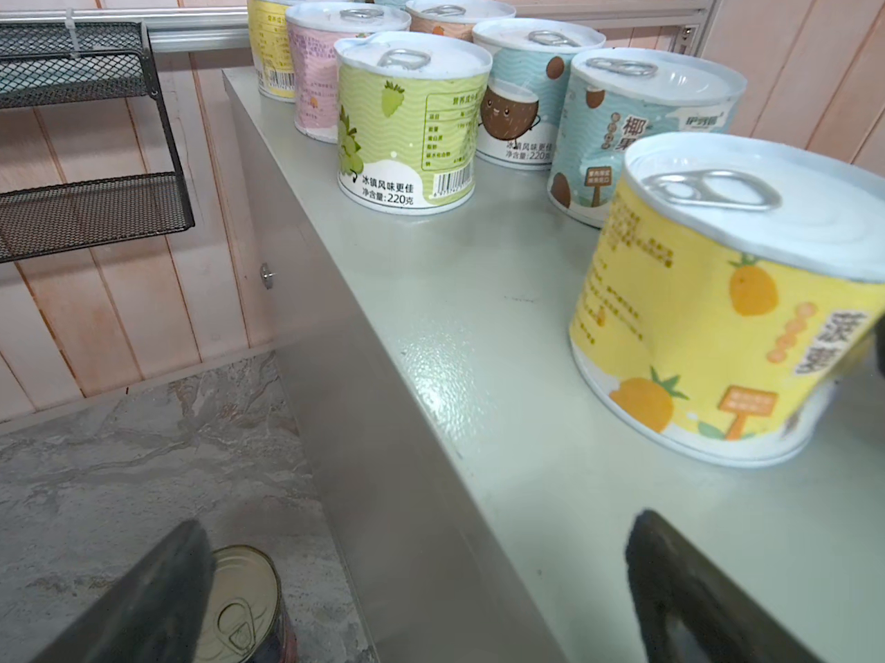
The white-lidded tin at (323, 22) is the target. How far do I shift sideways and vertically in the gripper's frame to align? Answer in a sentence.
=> It's 1.9 in to the left and 3.5 in up.
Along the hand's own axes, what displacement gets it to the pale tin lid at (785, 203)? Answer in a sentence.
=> Measured from the fingertips in the gripper's frame, the pale tin lid at (785, 203) lies 3.7 in to the right, 2.0 in up and 2.0 in forward.
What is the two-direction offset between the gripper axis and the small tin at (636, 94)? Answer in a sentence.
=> The sideways and vertical offset from the gripper's axis to the small tin at (636, 94) is 3.6 in to the right and 2.5 in up.
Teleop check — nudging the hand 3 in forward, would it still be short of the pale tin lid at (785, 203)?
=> No.
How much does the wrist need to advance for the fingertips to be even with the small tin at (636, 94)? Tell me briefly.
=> 5.5 in in the pointing direction.
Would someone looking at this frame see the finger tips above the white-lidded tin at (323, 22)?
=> No.
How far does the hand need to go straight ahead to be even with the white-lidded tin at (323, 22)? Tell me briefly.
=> 8.9 in in the pointing direction.
